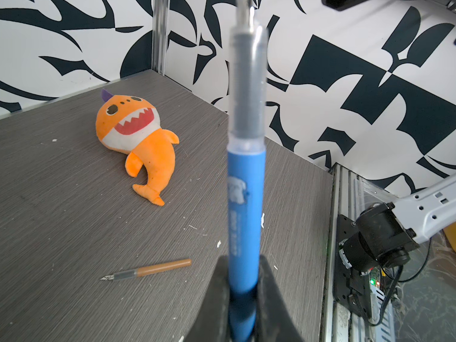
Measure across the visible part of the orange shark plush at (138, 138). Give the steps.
Actual size: about 22.8 cm
Opposite edges: (104, 89), (168, 181)
Size in the image = sqrt((168 - 104)^2 + (181 - 89)^2) = 112 px
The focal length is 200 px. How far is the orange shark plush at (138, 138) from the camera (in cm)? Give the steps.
Distance = focal length * actual size / size in the image = 200 * 22.8 / 112 = 40.7 cm
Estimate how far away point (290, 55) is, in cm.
58.0
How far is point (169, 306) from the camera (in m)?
0.291
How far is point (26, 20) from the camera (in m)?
0.403
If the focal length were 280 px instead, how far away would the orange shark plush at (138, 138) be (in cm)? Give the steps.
Distance = focal length * actual size / size in the image = 280 * 22.8 / 112 = 57.0 cm
